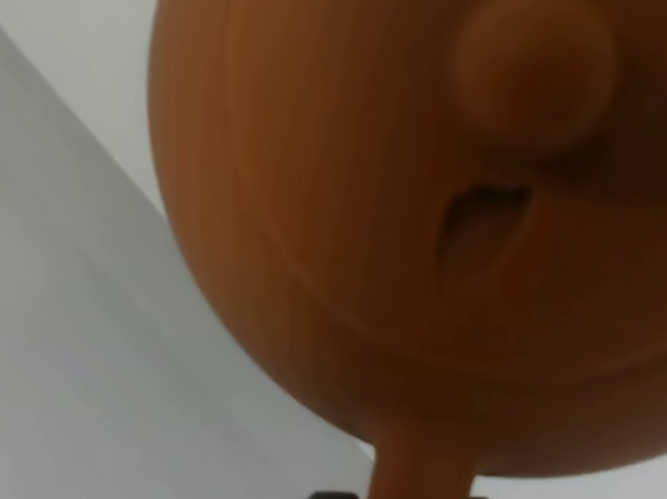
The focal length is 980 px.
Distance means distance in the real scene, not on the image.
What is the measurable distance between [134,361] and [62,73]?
11.8 centimetres

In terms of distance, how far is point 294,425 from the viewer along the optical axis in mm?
425

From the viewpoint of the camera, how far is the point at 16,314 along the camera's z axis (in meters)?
0.39

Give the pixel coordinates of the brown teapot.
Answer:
(521, 176)

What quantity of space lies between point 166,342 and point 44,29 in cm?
13.2

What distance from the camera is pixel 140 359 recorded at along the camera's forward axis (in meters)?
0.41

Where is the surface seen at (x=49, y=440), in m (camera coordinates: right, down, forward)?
(-0.111, 0.074, 0.386)

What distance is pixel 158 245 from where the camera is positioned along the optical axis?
0.42 m

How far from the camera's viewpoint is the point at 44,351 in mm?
394

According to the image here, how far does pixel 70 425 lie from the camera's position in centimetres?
39.0

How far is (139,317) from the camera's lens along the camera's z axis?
0.41 meters

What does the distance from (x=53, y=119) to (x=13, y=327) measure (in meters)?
0.09

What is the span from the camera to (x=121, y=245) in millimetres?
418

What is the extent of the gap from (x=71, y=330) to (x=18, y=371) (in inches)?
1.01

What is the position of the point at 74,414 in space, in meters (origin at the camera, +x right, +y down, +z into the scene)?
(-0.102, 0.066, 0.392)
